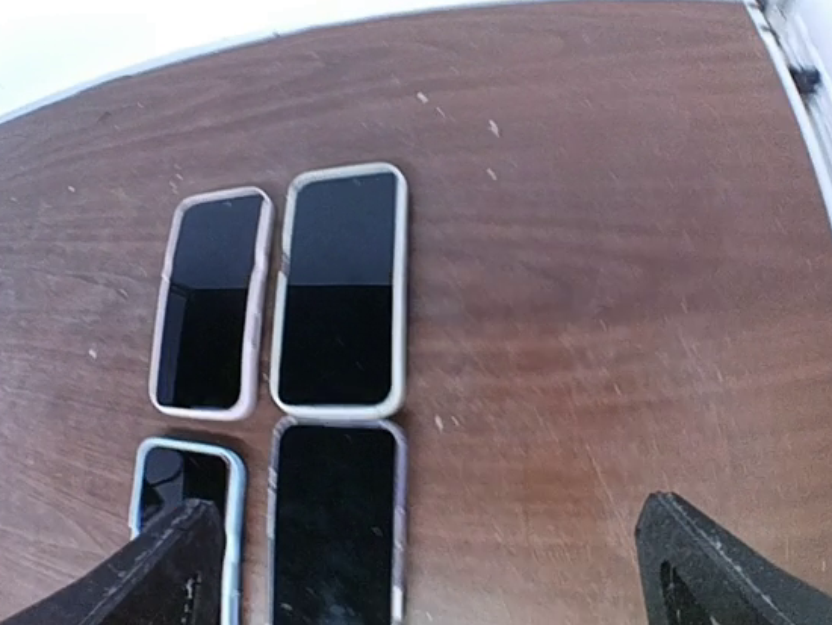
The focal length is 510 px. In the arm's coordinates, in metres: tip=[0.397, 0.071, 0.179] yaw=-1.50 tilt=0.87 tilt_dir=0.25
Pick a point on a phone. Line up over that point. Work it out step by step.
Phone: at (341, 298)
Going straight down, the gripper lands at: (499, 505)
Offset right in the image ≈ -0.082 m
Offset up in the image ≈ 0.115 m
Image right, in the arm's axes = (cos(yaw), sin(yaw)) = (cos(-1.50), sin(-1.50)) = (0.071, -0.997)
Image up, in the arm's axes = (-sin(yaw), cos(yaw)) = (0.997, 0.071)
Move = offset right × image right + offset up × image up = -0.082 × (0.071, -0.997) + 0.115 × (0.997, 0.071) = (0.109, 0.090) m
Goal = tip + move = (0.397, 0.071) + (0.109, 0.090) = (0.506, 0.161) m
Length of the move = √(0.109² + 0.090²) = 0.141 m
Already lined up (within 0.02 m)? 0.141 ≥ 0.02, so no
